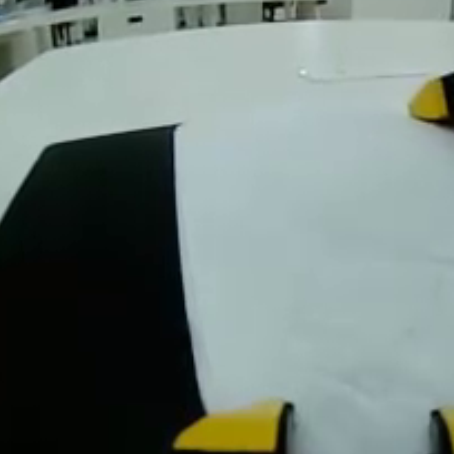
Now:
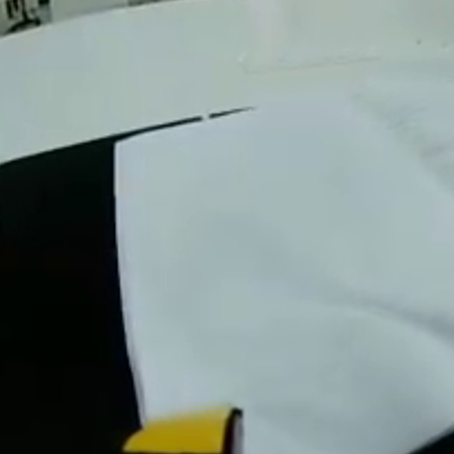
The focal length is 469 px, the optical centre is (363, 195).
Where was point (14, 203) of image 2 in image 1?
[63, 178]
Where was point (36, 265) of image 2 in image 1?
[83, 229]
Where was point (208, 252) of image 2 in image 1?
[275, 220]
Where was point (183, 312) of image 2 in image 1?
[247, 273]
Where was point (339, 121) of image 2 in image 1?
[405, 117]
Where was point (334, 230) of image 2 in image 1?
[410, 204]
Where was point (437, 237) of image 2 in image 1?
out of view
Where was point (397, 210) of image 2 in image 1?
out of view
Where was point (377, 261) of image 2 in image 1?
out of view
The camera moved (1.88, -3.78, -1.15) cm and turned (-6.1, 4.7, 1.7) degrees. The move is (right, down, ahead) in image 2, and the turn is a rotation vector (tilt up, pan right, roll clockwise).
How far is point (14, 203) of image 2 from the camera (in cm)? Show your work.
Match in image 1: (63, 178)
Lens distortion: too large to triangulate
Estimated depth ≈ 25.3 cm
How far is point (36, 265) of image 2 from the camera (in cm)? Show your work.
Match in image 1: (83, 229)
Lens distortion: too large to triangulate
Estimated depth ≈ 20.6 cm
